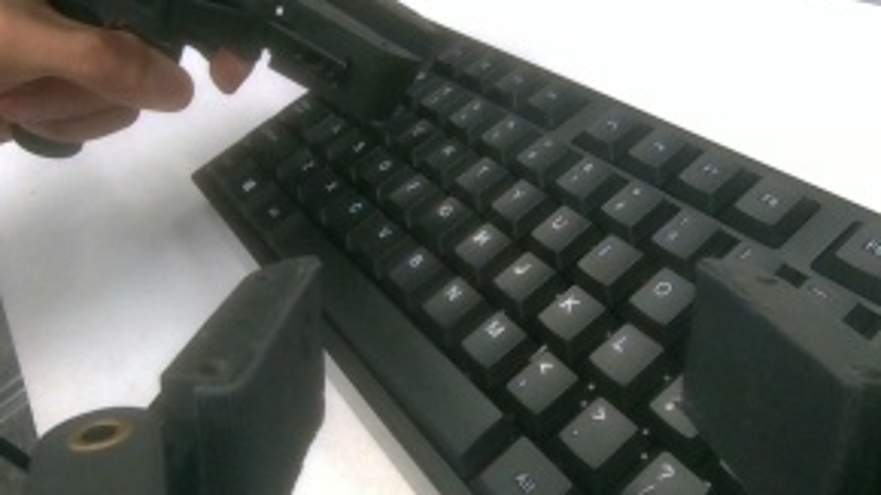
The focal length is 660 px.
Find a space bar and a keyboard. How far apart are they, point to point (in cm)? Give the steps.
Space bar: pixel (463, 423), depth ≈ 16.3 cm
Keyboard: pixel (511, 217), depth ≈ 20.1 cm
Gap in the image plane ≈ 5.6 cm
Depth gap = 20.1 - 16.3 = 3.8 cm
Total distance = √(gap in the image plane² + depth gap²) = √(5.6² + 3.8²) = 6.8 cm
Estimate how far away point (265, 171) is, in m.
0.263
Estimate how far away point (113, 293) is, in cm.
26.7
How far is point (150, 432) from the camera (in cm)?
6.4
